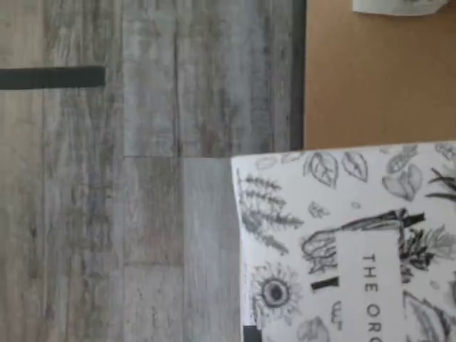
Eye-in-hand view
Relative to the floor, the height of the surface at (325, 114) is 0.074 metres.
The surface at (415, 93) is 0.077 metres above the floor.
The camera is 0.386 metres above the floor.
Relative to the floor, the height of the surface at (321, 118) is 0.074 metres.
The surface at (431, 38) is 0.078 metres above the floor.
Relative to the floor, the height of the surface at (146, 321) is 0.000 metres.
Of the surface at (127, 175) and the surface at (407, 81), the surface at (127, 175) is lower.
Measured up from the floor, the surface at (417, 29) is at 0.078 metres.
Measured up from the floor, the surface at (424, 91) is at 0.077 metres.
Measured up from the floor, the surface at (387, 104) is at 0.076 metres.
